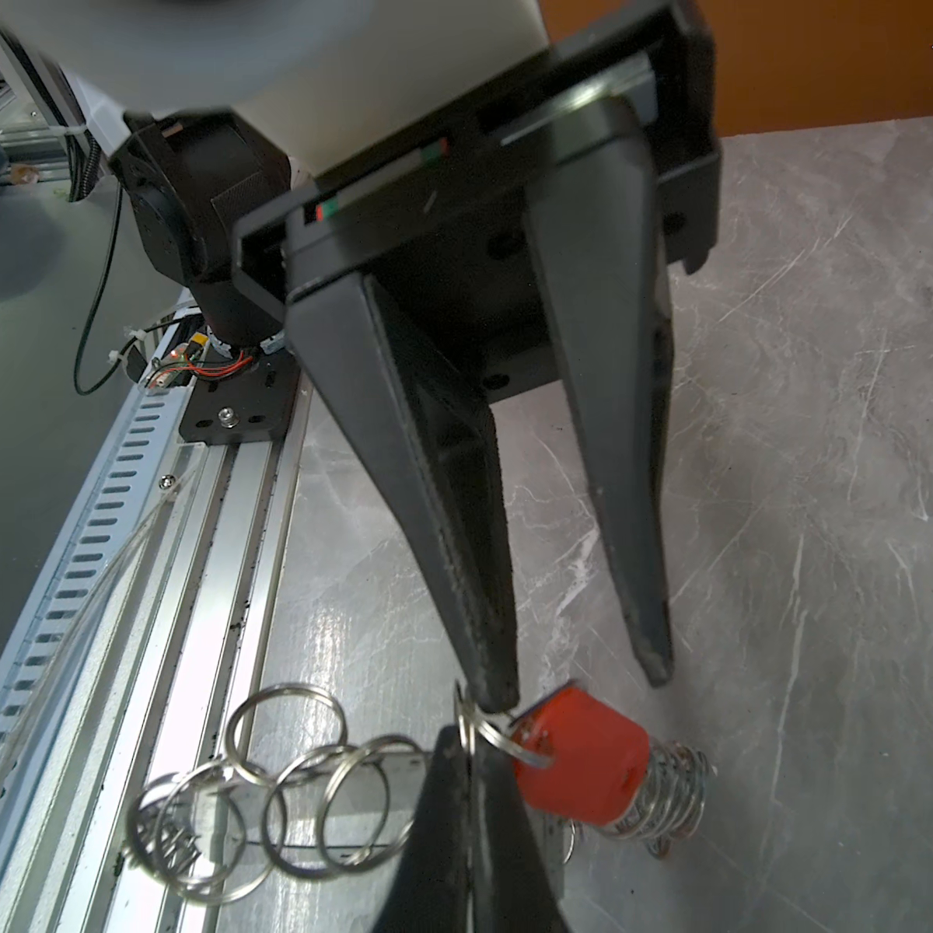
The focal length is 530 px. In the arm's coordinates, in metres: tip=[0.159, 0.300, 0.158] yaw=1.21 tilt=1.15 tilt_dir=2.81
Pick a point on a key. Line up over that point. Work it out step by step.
Key: at (577, 759)
Where the gripper would land: (483, 834)
Gap right in the image ~ 0.022 m
Gap up in the image ~ 0.001 m
Image right, in the arm's axes = (cos(yaw), sin(yaw)) = (cos(1.21), sin(1.21)) = (0.353, 0.936)
Image up, in the arm's axes = (-sin(yaw), cos(yaw)) = (-0.936, 0.353)
Move = gap right * image right + gap up * image up = 0.022 * (0.353, 0.936) + 0.001 * (-0.936, 0.353) = (0.007, 0.021) m
Goal = tip + move = (0.159, 0.300) + (0.007, 0.021) = (0.166, 0.321) m
Length of the move = sqrt(0.007**2 + 0.021**2) = 0.022 m
Lined up before the move (within 0.02 m)? 0.022 >= 0.02, so no
